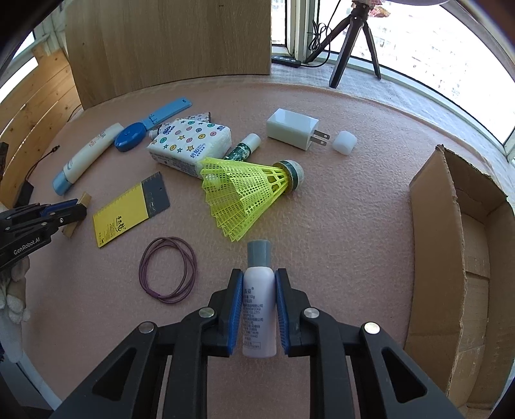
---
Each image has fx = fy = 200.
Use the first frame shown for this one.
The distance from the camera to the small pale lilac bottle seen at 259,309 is 101 mm.
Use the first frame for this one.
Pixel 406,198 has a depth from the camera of 163 mm.
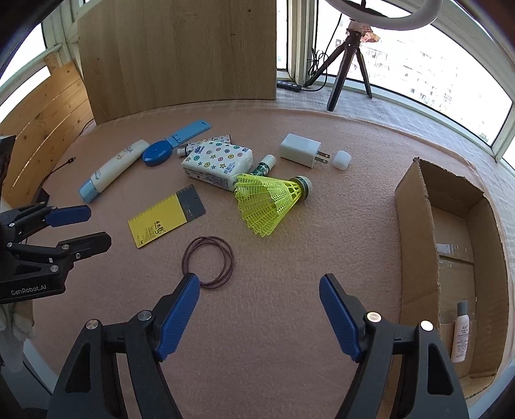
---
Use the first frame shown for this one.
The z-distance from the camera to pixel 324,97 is 244 mm.
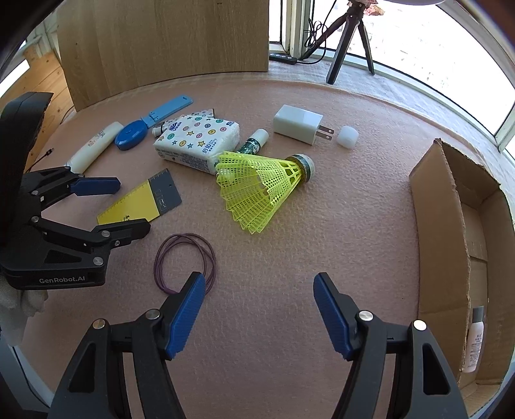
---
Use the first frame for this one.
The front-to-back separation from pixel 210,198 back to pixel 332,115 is 66 mm.
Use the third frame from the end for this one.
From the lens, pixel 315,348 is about 61 mm away.
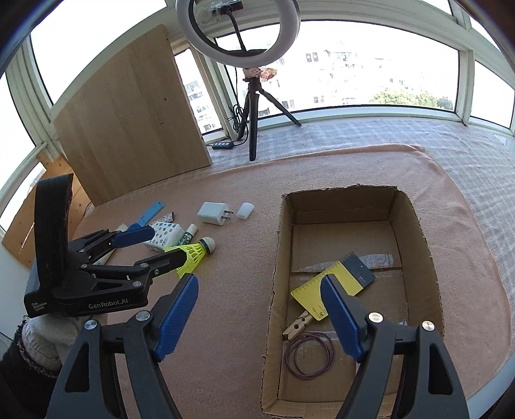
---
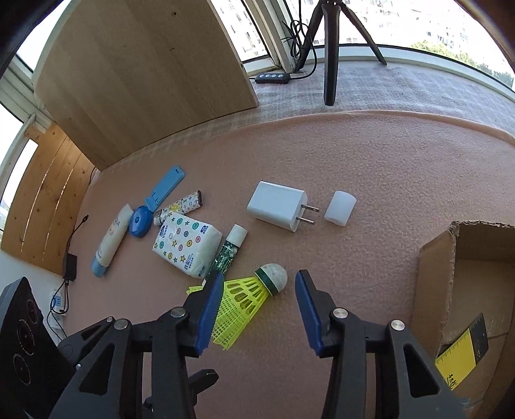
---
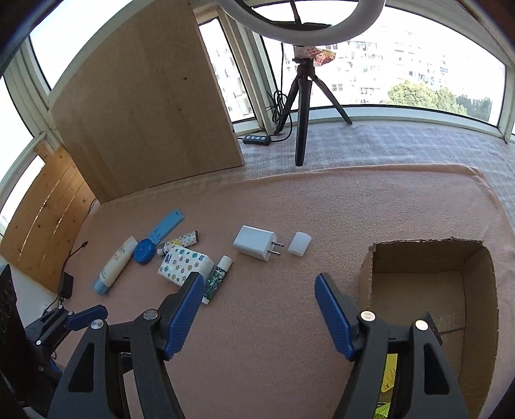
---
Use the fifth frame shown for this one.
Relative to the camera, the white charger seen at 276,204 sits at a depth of 176 mm.
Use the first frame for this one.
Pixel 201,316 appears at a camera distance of 74 mm.
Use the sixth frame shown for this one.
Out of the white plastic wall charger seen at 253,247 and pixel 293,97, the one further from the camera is pixel 293,97.
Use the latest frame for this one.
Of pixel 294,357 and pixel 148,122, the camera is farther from pixel 148,122.
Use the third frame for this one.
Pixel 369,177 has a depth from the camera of 178 mm.
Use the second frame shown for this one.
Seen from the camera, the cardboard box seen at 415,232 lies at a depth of 154 mm.
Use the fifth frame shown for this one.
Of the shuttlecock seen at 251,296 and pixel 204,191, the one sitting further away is pixel 204,191.
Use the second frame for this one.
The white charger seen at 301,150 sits 234 mm from the camera.
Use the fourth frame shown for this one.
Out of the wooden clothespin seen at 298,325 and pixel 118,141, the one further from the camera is pixel 118,141.
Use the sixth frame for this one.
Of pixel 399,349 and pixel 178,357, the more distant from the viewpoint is pixel 178,357.
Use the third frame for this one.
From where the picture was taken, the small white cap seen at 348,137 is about 190 mm away.
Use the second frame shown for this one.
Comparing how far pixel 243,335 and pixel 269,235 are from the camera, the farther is pixel 269,235.
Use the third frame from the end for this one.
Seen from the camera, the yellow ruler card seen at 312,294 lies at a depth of 217 mm.
